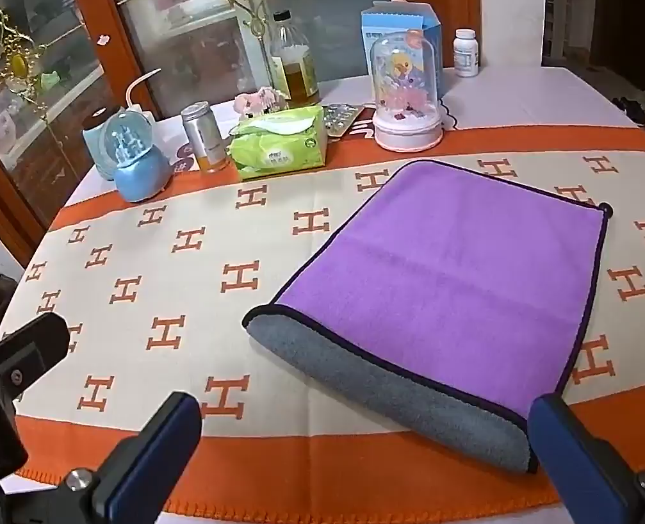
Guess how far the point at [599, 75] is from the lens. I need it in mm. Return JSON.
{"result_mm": 2276}

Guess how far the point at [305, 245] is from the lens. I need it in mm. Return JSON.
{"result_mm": 464}

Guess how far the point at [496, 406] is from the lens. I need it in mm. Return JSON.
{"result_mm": 273}

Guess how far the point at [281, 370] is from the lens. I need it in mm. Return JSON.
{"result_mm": 358}

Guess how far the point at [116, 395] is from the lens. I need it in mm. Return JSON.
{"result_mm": 373}

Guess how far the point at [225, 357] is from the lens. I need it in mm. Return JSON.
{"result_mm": 381}

